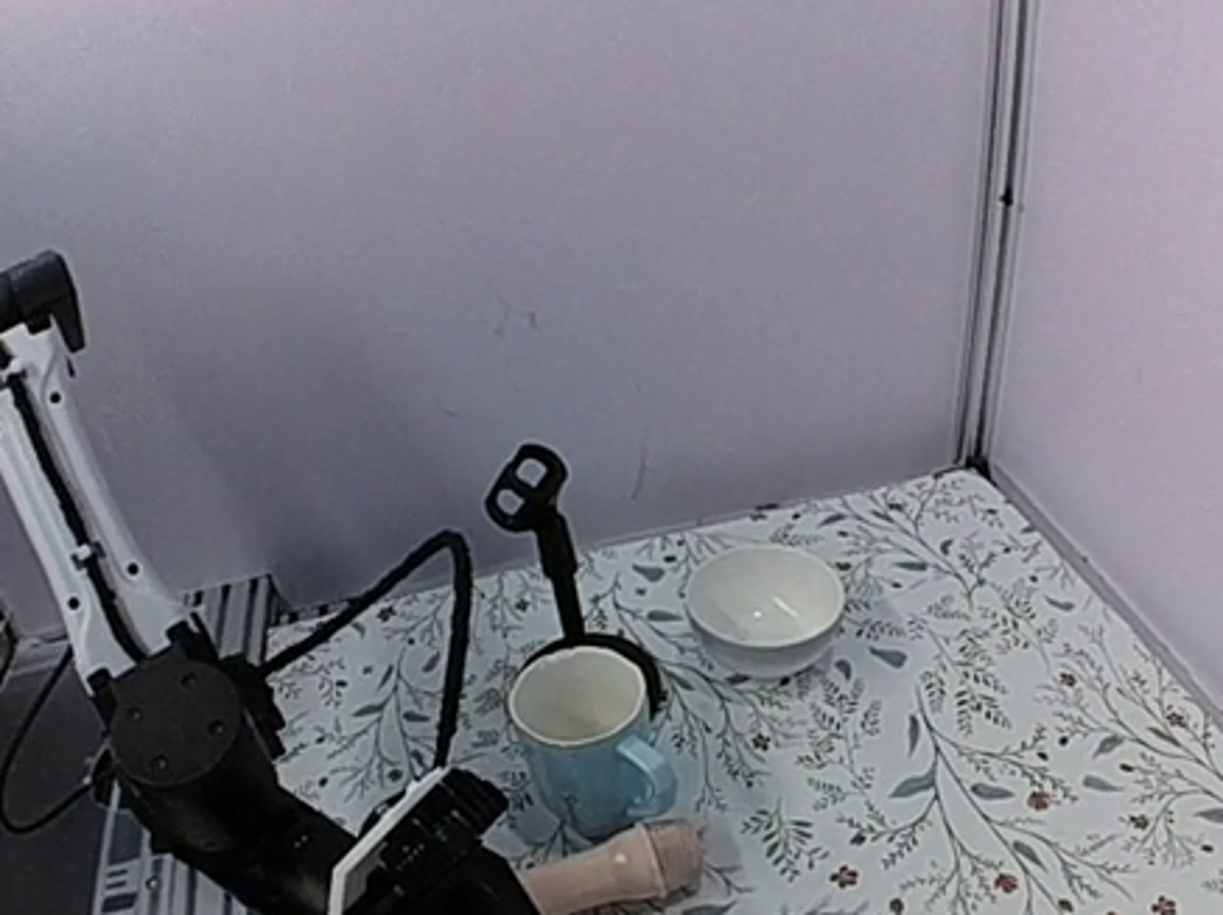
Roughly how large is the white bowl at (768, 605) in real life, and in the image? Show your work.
Physical span ≈ 11.6 cm
Edge pixels: (687, 612), (843, 612)
Apparent span = 843 - 687 = 156 px
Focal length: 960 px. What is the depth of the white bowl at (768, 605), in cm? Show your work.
Distance from the camera = focal length · physical span / apparent span = 960 · 11.6 / 156 = 71.4 cm
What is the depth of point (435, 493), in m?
0.85
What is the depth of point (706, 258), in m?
0.80
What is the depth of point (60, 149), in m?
0.56
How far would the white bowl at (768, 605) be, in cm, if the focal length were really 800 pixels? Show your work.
Distance from the camera = focal length · physical span / apparent span = 800 · 11.6 / 156 = 59.5 cm
